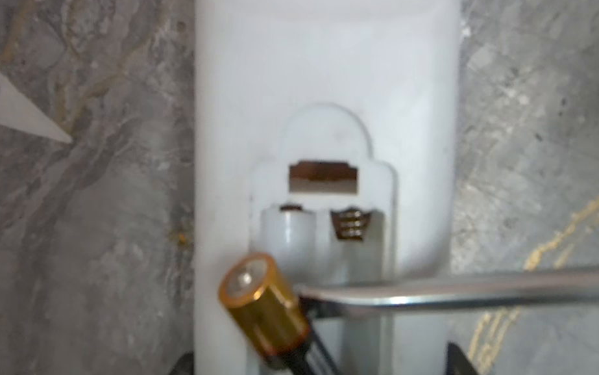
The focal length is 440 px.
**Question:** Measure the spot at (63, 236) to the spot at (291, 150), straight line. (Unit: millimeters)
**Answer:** 57 mm.

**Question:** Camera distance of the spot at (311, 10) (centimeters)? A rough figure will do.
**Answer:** 7 cm.

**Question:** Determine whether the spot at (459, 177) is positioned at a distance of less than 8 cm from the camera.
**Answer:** No.

